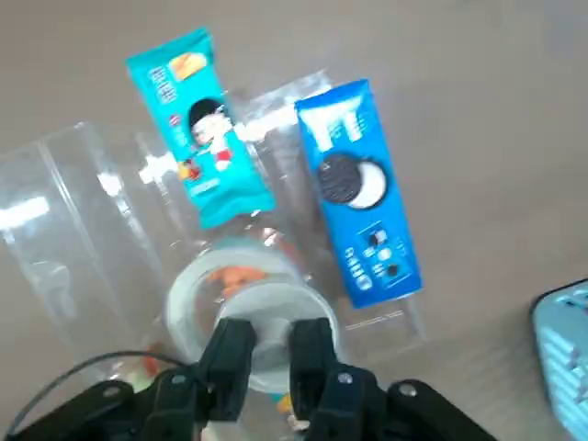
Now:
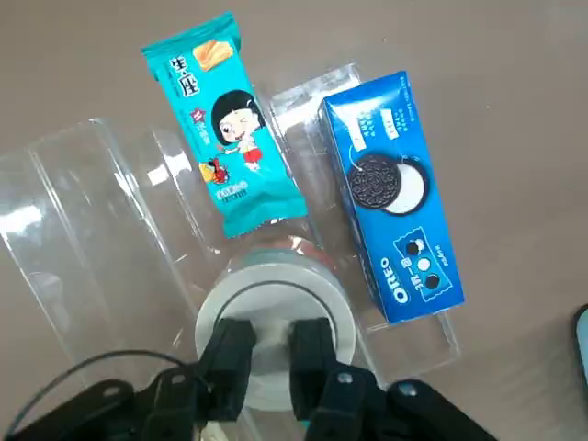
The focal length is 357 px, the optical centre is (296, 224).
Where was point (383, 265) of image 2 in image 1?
[347, 255]
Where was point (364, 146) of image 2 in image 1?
[329, 147]
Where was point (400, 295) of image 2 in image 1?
[363, 282]
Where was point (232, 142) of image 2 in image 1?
[204, 144]
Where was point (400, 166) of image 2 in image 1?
[361, 165]
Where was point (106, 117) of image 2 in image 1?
[93, 119]
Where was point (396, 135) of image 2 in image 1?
[358, 137]
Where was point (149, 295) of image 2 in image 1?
[135, 286]
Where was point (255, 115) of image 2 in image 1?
[226, 119]
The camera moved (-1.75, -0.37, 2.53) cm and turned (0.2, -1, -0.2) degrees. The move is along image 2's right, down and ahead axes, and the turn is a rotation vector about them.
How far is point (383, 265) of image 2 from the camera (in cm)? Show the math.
Match in image 1: (347, 255)
Lens distortion: small
Corrected for the turn = (347, 255) rotated by (-0.2, 1, 0.2) degrees = (353, 257)
Disparity in x = 353 - 383 = -30 px
Pixels from centre = 353 - 296 = 57 px
Depth = (focal length * move right - pixels from centre * move ahead) / disparity = (357 * (-1.75) - 57 * 2.53) / (-30) = (-624.75 - 144.21) / (-30) = -768.96 / (-30) = 25.6 cm
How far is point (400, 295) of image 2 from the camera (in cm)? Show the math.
Match in image 1: (363, 282)
Lens distortion: small
Corrected for the turn = (363, 282) rotated by (-0.2, 1, 0.2) degrees = (369, 284)
Disparity in x = 369 - 400 = -31 px
Pixels from centre = 369 - 296 = 73 px
Depth = (focal length * move right - pixels from centre * move ahead) / disparity = (357 * (-1.75) - 73 * 2.53) / (-31) = (-624.75 - 184.69) / (-31) = -809.44 / (-31) = 26.1 cm
